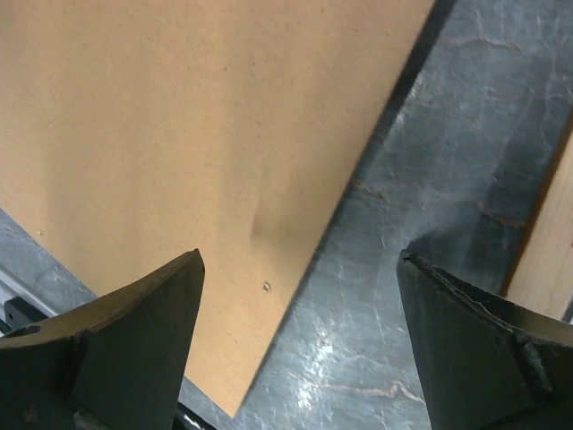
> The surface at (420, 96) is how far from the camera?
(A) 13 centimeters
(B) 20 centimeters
(A) 13 centimeters
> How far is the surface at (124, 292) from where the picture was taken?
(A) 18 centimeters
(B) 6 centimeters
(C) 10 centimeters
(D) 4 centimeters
(C) 10 centimeters
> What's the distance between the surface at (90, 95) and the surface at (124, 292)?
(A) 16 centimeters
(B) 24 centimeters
(A) 16 centimeters
